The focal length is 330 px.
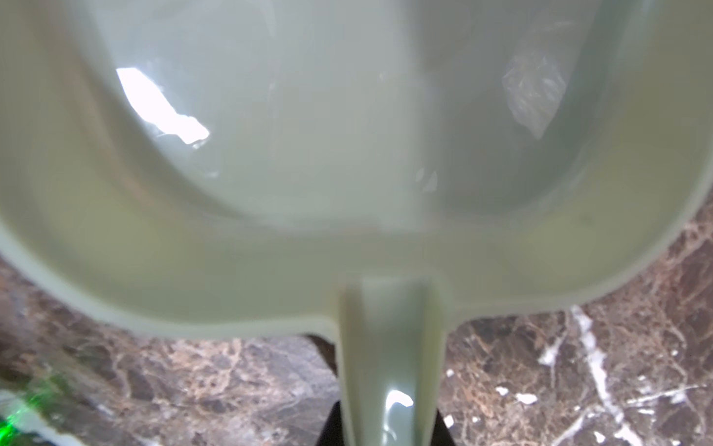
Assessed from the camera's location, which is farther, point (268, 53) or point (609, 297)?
point (609, 297)

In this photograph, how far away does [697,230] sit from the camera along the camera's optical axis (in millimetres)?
90

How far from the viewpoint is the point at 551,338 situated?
0.341 feet

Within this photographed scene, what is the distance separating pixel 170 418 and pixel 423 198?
9.9cm

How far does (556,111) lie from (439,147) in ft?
0.09

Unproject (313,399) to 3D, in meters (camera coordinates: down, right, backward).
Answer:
(0.053, -0.013, -0.107)

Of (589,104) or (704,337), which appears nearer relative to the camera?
(589,104)

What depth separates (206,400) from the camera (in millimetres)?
103

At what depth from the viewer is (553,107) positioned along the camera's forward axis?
72 mm

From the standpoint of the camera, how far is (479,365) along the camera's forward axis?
10.6 cm

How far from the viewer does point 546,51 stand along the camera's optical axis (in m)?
0.07

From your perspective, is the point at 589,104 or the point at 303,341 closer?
the point at 589,104

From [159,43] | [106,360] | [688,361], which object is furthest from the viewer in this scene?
[688,361]

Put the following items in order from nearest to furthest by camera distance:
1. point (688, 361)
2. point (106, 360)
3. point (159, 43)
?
point (159, 43), point (106, 360), point (688, 361)

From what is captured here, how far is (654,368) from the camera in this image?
4.51 inches

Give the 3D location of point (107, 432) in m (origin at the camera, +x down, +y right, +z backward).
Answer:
(0.060, -0.075, -0.105)

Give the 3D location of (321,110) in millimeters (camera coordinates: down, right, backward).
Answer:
(-22, -7, -71)

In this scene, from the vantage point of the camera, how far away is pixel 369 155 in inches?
2.94

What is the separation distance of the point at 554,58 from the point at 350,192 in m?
0.05

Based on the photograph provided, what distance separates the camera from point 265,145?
72 millimetres

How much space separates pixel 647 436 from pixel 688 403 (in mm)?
22

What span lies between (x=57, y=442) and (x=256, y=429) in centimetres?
5.7

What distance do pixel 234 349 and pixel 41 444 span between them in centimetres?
6.6
